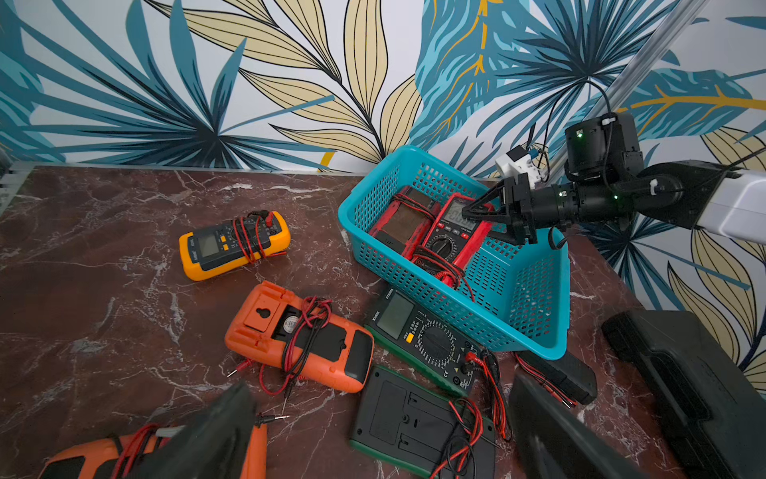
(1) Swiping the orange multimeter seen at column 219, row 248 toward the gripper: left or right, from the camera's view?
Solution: right
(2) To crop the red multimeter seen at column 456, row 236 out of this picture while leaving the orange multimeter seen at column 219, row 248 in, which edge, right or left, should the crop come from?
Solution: right
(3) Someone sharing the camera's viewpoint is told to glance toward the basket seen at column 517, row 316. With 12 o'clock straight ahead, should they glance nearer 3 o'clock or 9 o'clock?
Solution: 3 o'clock
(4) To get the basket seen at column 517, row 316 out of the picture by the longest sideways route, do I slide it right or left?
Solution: left
